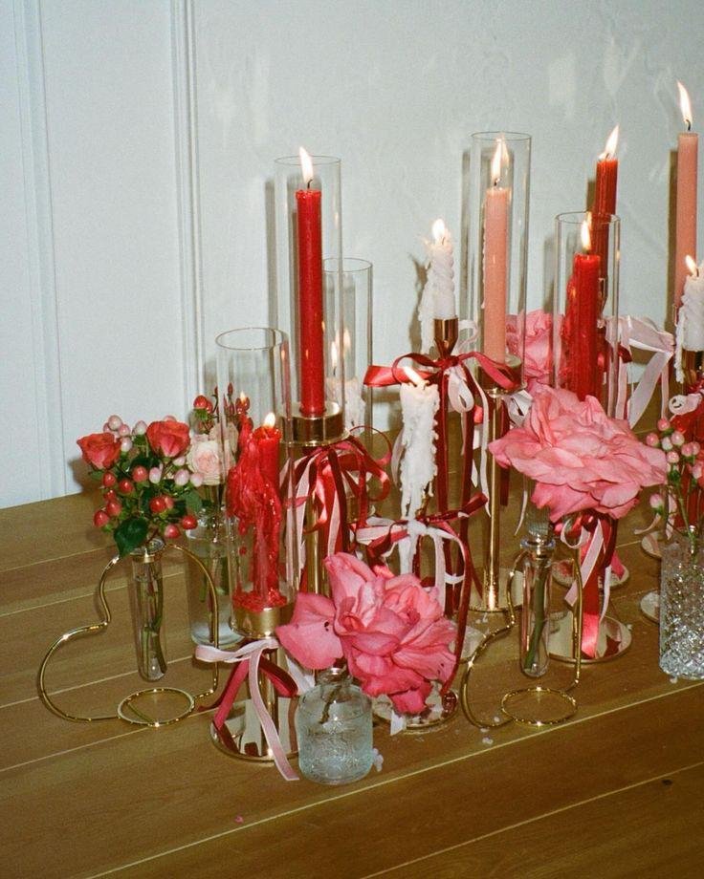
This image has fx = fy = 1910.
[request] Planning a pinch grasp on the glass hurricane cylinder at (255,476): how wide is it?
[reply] 0.05 metres
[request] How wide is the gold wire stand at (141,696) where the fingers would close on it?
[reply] 0.11 metres
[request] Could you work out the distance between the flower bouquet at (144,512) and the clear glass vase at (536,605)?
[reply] 0.34 metres
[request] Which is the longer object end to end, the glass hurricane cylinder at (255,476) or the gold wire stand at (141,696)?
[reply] the glass hurricane cylinder
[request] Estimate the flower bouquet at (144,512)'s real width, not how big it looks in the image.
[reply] 0.09 metres
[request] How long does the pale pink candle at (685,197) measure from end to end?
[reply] 0.22 metres
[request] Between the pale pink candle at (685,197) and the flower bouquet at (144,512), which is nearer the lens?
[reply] the flower bouquet
